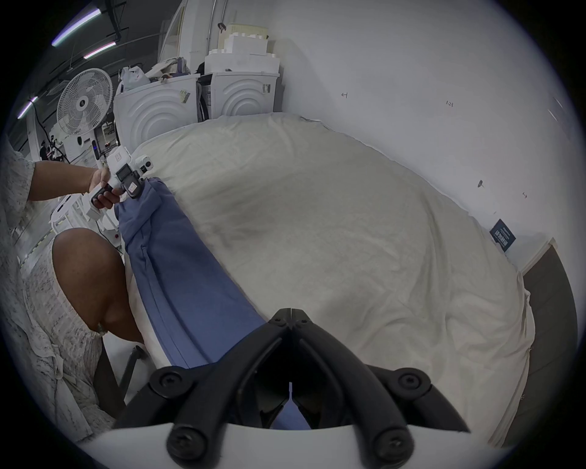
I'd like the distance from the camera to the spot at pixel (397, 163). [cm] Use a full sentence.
Measured from the camera, the spot at pixel (397, 163) is 74.5cm away.
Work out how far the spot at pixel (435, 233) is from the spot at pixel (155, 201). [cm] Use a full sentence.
The straight-line distance between the spot at pixel (435, 233) and the spot at pixel (155, 201) is 70.9cm.
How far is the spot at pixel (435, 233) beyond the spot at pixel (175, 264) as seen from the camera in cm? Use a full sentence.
From the camera, the spot at pixel (435, 233) is more distant than the spot at pixel (175, 264) by 15.6cm.
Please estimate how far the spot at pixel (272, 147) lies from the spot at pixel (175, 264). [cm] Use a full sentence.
The distance separating the spot at pixel (272, 147) and the spot at pixel (175, 264) is roughly 52.3cm.
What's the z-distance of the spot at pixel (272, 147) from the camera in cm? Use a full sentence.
Seen from the camera, the spot at pixel (272, 147) lies at a depth of 58.7cm.
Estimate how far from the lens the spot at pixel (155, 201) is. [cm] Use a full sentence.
Relative to the camera, the spot at pixel (155, 201) sits at a depth of 28.0cm.
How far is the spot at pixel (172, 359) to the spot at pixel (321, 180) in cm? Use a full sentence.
Measured point to point, the spot at pixel (172, 359) and the spot at pixel (321, 180) are 50.1cm apart.
